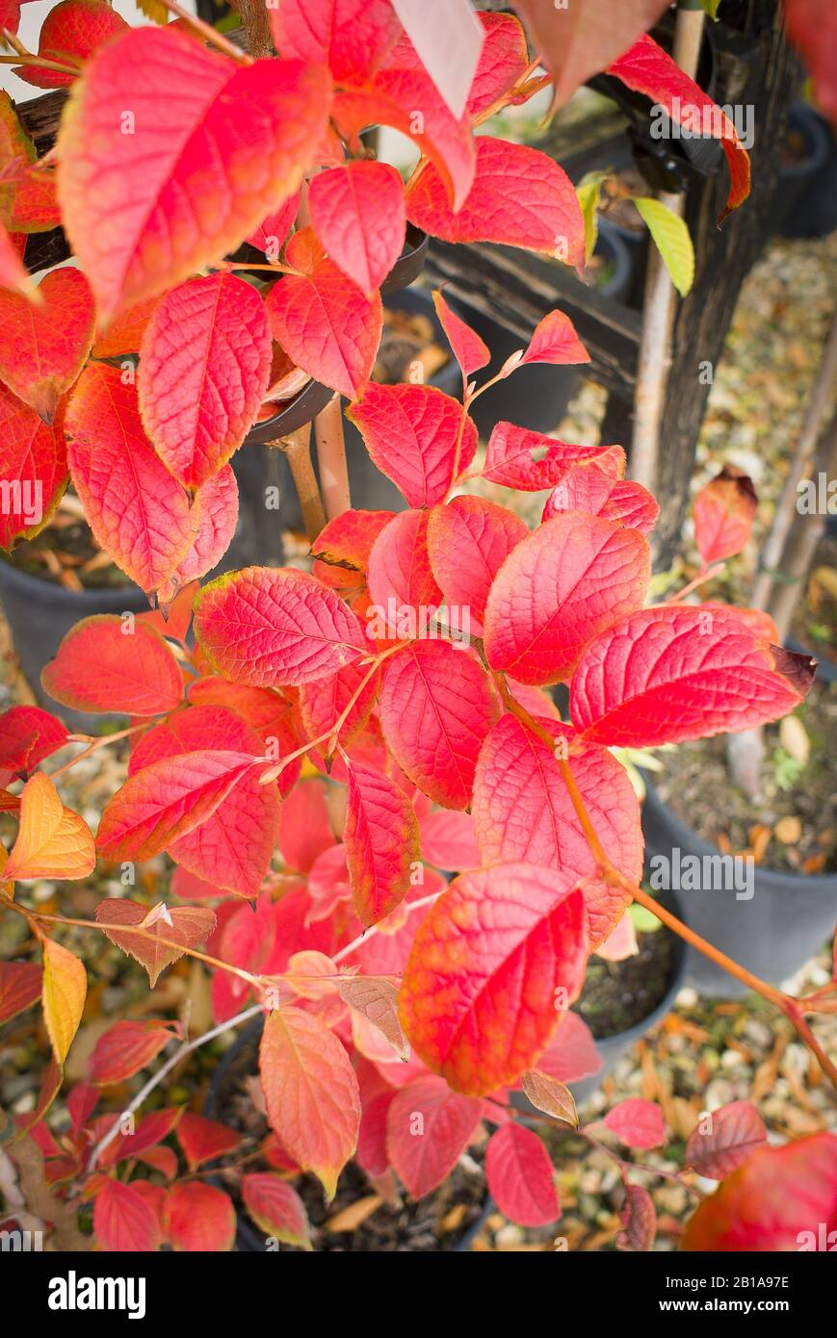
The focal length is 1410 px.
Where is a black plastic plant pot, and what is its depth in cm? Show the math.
Position in the image: (220, 1111)
Opposite edges: (209, 1084), (458, 1252)
Apparent size = sqrt((458 - 209)^2 + (1252 - 1084)^2) = 300 px
Actual size: about 20.1 cm
Distance = focal length * actual size / apparent size = 1410 * 20.1 / 300 = 94.5 cm
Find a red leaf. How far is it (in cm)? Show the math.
Position in the image: (178, 157)
Opposite edges: (76, 253), (285, 61)
Apparent size = sqrt((285 - 76)^2 + (253 - 61)^2) = 284 px
Actual size: about 7.6 cm
Distance = focal length * actual size / apparent size = 1410 * 7.6 / 284 = 37.7 cm
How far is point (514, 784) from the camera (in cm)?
50.0
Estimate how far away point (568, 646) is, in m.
0.52
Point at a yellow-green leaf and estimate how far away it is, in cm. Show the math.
Position in the image: (62, 995)
Opposite edges: (59, 943), (64, 1061)
Apparent size = sqrt((64 - 59)^2 + (1061 - 943)^2) = 118 px
Actual size: about 4.3 cm
Distance = focal length * actual size / apparent size = 1410 * 4.3 / 118 = 51.4 cm
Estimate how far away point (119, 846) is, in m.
0.54
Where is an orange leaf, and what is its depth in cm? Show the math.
Position in the image: (309, 1093)
Opposite edges: (287, 1008), (332, 1197)
Apparent size = sqrt((332 - 287)^2 + (1197 - 1008)^2) = 194 px
Actual size: about 8.1 cm
Distance = focal length * actual size / apparent size = 1410 * 8.1 / 194 = 58.9 cm
